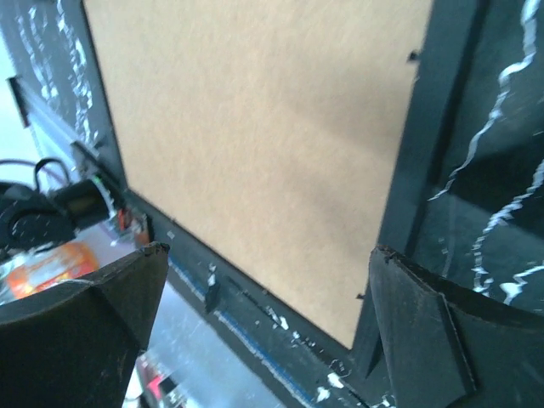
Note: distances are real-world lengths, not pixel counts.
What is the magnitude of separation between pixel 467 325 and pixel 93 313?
8.5 centimetres

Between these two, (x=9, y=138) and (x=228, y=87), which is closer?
(x=228, y=87)

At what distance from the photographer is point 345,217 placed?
0.692 feet

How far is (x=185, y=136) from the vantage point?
29.7 cm

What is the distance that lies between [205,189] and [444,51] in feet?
0.706

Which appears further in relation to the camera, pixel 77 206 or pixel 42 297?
pixel 77 206

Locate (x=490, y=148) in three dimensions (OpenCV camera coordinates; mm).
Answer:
(91, -23, 149)

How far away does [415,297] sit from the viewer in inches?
3.80

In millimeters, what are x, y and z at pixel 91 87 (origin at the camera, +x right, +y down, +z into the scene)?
(-198, -128, 409)

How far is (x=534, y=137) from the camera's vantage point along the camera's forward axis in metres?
0.137

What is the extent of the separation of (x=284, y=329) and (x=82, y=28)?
334mm

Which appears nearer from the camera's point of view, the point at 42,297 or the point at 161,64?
the point at 42,297

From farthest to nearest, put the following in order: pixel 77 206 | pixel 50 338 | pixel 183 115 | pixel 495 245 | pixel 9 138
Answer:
pixel 9 138 → pixel 77 206 → pixel 183 115 → pixel 495 245 → pixel 50 338

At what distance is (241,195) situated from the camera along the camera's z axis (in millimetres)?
275

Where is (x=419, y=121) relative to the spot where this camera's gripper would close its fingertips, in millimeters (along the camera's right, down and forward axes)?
(66, -55, 6)

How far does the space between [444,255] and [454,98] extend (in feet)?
0.265

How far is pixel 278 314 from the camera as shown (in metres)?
0.306

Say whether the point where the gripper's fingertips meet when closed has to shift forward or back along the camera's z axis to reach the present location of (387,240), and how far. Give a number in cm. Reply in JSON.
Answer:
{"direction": "forward", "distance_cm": 4.4}

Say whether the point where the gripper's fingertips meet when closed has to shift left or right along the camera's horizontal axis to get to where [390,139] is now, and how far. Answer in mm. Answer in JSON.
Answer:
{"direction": "right", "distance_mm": 58}

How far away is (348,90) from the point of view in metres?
0.176

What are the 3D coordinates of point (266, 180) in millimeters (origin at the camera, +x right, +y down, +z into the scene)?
(-3, -16, 247)

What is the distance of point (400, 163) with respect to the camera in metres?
0.170

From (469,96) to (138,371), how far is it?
3.030 feet

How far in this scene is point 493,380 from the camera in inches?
2.41

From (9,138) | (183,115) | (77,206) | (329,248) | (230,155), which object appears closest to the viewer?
(329,248)

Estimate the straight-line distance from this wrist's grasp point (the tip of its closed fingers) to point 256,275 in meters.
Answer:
0.166

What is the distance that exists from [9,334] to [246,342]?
0.363m
